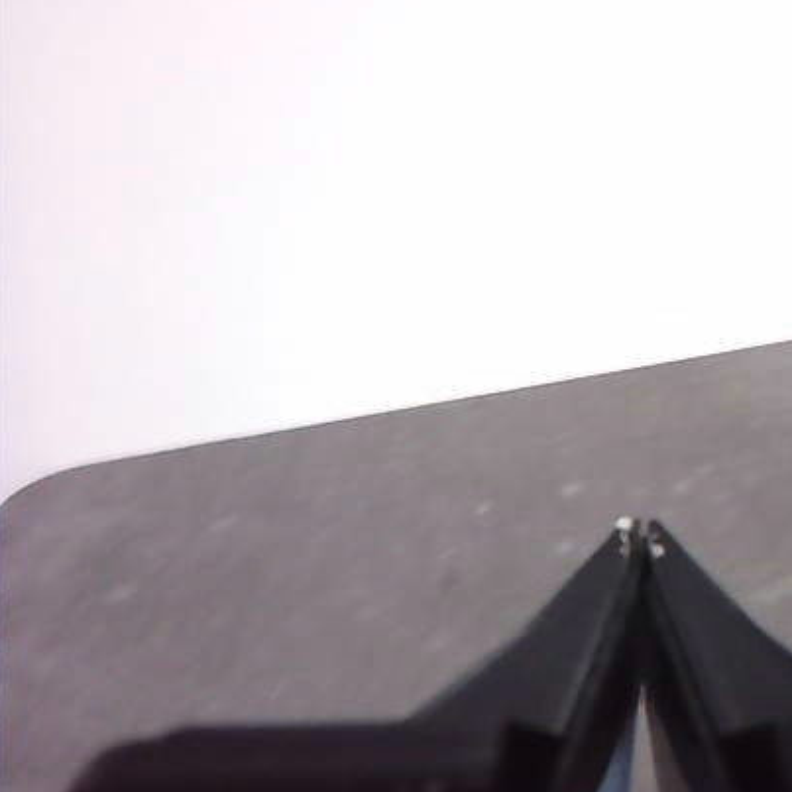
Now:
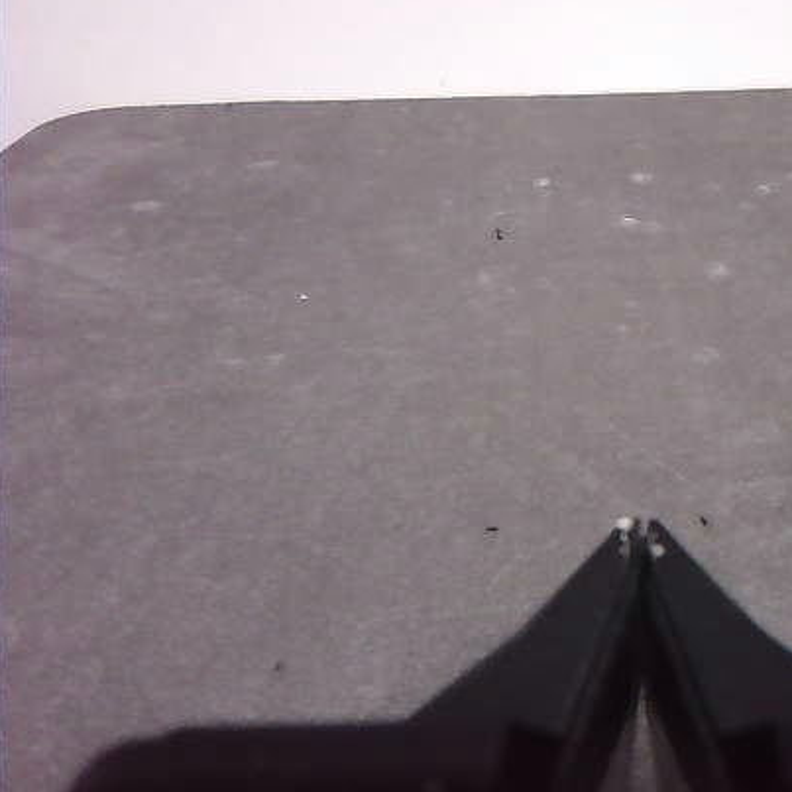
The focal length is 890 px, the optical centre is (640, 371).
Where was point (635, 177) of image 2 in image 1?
[567, 491]
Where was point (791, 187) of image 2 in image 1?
[705, 485]
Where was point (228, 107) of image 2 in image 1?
[187, 452]
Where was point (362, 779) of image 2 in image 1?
on the gripper
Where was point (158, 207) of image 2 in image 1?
[130, 593]
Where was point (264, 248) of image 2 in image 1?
[233, 633]
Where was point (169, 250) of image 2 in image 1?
[146, 648]
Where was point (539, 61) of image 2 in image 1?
[470, 370]
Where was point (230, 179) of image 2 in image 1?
[196, 547]
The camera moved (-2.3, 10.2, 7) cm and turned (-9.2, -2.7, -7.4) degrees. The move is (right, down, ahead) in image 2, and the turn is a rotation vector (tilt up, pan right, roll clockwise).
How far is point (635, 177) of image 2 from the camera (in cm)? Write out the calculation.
Same point in image 1: (567, 491)
Lens distortion: small
With the camera's turn undone = (567, 491) rotated by (9.2, 2.7, 7.4) degrees = (604, 340)
Shift in y = 340 − 177 = 163 px
Pixels from centre = 340 − 371 = -31 px
Depth = (focal length × move down − pixels from centre × move ahead) / shift = (890 × 10.2 − (-31) × 7) / 163 = (9078 − (-217)) / 163 = 9295 / 163 = 57.0 cm
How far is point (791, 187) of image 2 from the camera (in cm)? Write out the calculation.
Same point in image 1: (705, 485)
Lens distortion: small
With the camera's turn undone = (705, 485) rotated by (9.2, 2.7, 7.4) degrees = (741, 352)
Shift in y = 352 − 187 = 165 px
Pixels from centre = 352 − 371 = -19 px
Depth = (focal length × move down − pixels from centre × move ahead) / shift = (890 × 10.2 − (-19) × 7) / 165 = (9078 − (-133)) / 165 = 9211 / 165 = 55.8 cm
